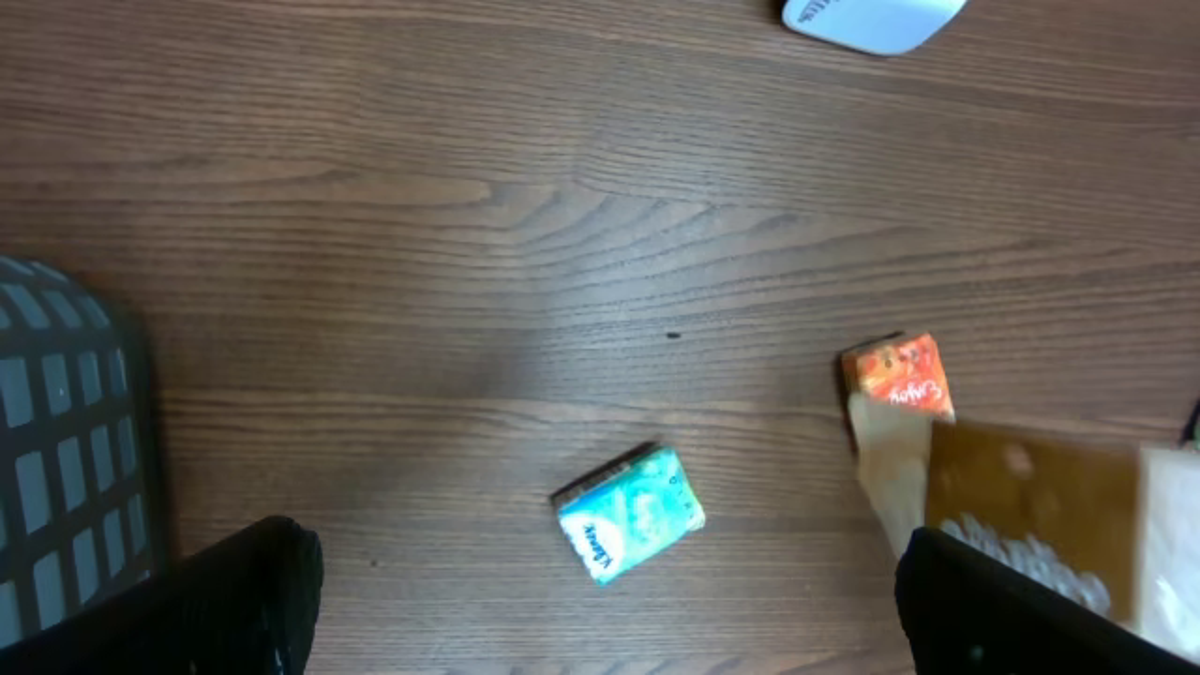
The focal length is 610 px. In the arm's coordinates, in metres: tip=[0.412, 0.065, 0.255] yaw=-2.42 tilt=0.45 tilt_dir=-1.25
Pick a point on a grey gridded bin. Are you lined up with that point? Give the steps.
Grey gridded bin: at (81, 484)
Where the gripper would land: (517, 378)
Error right in the image ~ -0.171 m
Error up in the image ~ -0.031 m
Image right, in the arm's axes = (cos(yaw), sin(yaw)) = (cos(-2.42), sin(-2.42)) = (-0.751, -0.661)
Image up, in the arm's axes = (-sin(yaw), cos(yaw)) = (0.661, -0.751)
Move = error right * image right + error up * image up = -0.171 * (-0.751, -0.661) + (-0.031) * (0.661, -0.751) = (0.108, 0.136) m
Target = tip + move = (0.412, 0.065) + (0.108, 0.136) = (0.520, 0.201) m
Length of the move = sqrt(0.108**2 + 0.136**2) = 0.174 m
Lined up (within 0.02 m)? 0.174 >= 0.02, so no
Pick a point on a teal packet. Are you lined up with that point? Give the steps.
Teal packet: at (630, 509)
Where the gripper would land: (517, 378)
Error right in the image ~ 0.063 m
Error up in the image ~ -0.070 m
Image right, in the arm's axes = (cos(yaw), sin(yaw)) = (cos(-2.42), sin(-2.42)) = (-0.751, -0.661)
Image up, in the arm's axes = (-sin(yaw), cos(yaw)) = (0.661, -0.751)
Move = error right * image right + error up * image up = 0.063 * (-0.751, -0.661) + (-0.070) * (0.661, -0.751) = (-0.094, 0.011) m
Target = tip + move = (0.412, 0.065) + (-0.094, 0.011) = (0.318, 0.076) m
Length of the move = sqrt((-0.094)**2 + 0.011**2) = 0.095 m
Lined up (within 0.02 m)? 0.095 >= 0.02, so no
